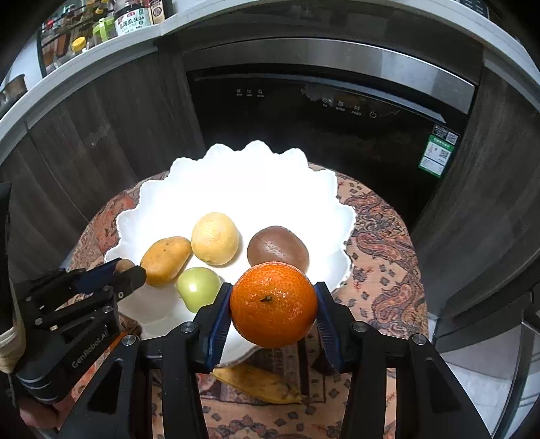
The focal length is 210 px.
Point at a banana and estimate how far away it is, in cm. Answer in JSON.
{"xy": [267, 386], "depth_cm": 14.6}
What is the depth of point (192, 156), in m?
0.595
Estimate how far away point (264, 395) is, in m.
0.141
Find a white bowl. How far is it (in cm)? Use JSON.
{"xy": [261, 188], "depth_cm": 28.6}
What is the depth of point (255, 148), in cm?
28.1
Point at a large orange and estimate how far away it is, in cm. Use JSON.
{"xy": [272, 299], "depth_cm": 9.0}
